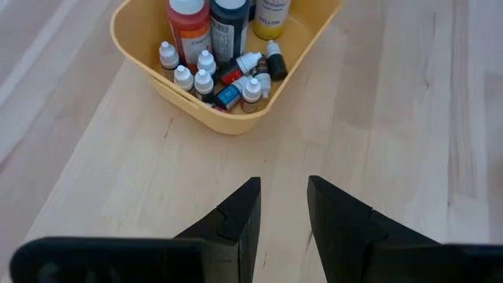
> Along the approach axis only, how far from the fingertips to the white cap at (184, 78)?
Approximately 13.9 cm
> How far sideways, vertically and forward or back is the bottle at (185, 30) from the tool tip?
6.8 cm to the left, 7.3 cm up, 13.6 cm forward
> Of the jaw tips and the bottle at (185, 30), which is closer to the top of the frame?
The bottle at (185, 30)
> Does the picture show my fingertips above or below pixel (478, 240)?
Above
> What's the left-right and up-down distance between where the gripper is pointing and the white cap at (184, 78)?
7.3 cm to the left, 3.3 cm up
